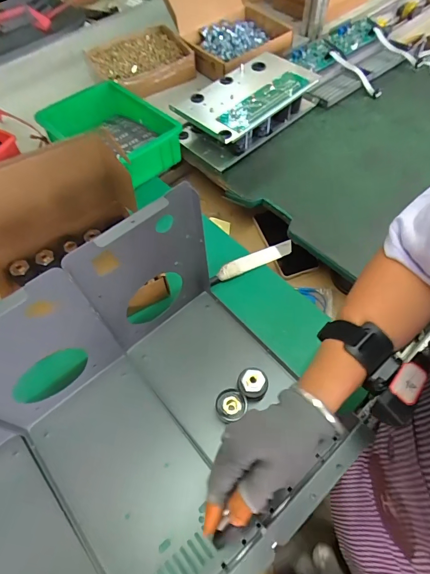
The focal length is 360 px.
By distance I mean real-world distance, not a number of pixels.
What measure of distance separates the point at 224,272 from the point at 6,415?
33.4cm

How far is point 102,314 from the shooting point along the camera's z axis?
40.2 cm

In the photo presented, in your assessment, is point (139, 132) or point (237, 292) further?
point (139, 132)

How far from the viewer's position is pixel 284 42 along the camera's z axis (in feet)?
2.726

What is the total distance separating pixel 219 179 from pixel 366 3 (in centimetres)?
91.3

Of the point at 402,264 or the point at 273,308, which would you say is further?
the point at 273,308

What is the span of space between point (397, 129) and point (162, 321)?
60.1 cm

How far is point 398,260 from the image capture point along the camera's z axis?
1.061 ft

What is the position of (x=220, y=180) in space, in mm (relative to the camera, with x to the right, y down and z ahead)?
(10, -194, 661)

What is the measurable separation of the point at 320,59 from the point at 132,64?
41.3cm

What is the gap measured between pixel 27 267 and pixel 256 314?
352mm

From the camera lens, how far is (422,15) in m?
1.178

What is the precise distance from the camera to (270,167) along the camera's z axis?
68.3 centimetres

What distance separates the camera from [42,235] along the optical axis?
0.546m

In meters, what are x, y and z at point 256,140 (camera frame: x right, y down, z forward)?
(0.079, -0.280, 0.690)

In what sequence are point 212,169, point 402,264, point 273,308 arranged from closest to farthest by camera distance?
point 402,264 < point 273,308 < point 212,169

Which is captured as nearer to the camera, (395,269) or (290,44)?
(395,269)

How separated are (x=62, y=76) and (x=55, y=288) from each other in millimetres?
787

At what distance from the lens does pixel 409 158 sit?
27.58 inches

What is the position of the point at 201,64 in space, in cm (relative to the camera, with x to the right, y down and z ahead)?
(-2.9, -47.9, 77.7)

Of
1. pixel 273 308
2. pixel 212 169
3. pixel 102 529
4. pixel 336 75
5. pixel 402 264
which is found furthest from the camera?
pixel 336 75

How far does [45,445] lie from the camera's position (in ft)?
1.454

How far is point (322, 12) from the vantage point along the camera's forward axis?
94.3cm
